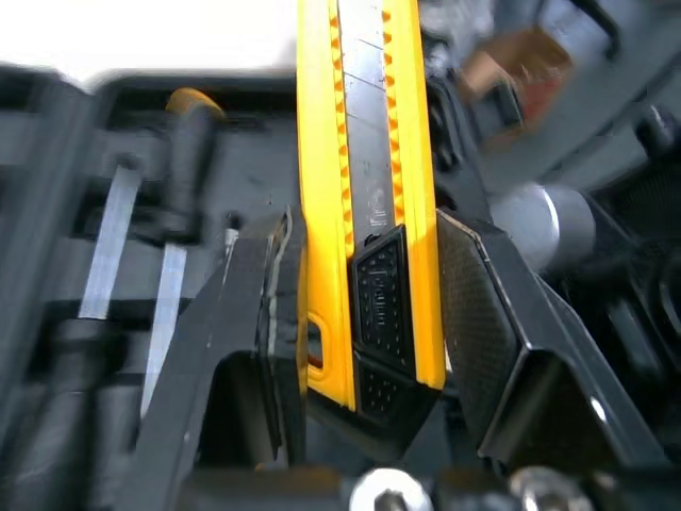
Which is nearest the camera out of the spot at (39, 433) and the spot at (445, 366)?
the spot at (445, 366)
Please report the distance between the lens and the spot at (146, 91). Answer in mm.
212 millimetres
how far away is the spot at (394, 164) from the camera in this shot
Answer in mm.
95 millimetres
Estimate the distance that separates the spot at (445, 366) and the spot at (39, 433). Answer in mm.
132 millimetres
